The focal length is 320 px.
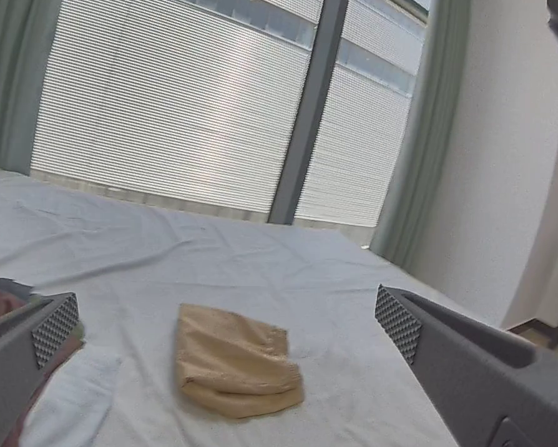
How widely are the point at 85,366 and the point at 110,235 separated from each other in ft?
1.963

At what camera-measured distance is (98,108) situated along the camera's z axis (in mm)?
1249

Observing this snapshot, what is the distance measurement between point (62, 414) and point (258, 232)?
1214mm

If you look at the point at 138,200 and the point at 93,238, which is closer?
the point at 93,238

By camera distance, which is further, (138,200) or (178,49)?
(138,200)

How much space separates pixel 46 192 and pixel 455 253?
2.372 m

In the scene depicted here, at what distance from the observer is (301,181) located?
5.997 feet

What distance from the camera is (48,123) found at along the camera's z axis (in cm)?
115.1

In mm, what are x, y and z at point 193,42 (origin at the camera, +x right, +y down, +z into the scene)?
(-406, -872, 1366)

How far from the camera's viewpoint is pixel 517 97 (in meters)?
1.800

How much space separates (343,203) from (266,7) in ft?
4.192

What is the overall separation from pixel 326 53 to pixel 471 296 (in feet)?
5.794

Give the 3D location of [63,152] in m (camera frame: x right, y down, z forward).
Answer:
(-0.967, -0.279, 1.229)

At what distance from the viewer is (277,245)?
4.777 ft

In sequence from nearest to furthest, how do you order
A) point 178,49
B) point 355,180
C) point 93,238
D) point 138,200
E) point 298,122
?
point 93,238
point 178,49
point 138,200
point 298,122
point 355,180

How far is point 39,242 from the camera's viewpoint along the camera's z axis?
738 mm

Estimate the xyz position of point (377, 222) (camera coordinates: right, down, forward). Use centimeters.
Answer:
(66.2, 0.8, 221.1)

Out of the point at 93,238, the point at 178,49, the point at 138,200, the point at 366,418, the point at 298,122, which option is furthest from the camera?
the point at 298,122

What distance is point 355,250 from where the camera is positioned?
5.767ft

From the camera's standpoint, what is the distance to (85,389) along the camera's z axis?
0.425 meters

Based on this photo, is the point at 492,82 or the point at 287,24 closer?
the point at 287,24

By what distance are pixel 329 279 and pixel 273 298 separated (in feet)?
1.124

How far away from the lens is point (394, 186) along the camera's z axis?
2118mm
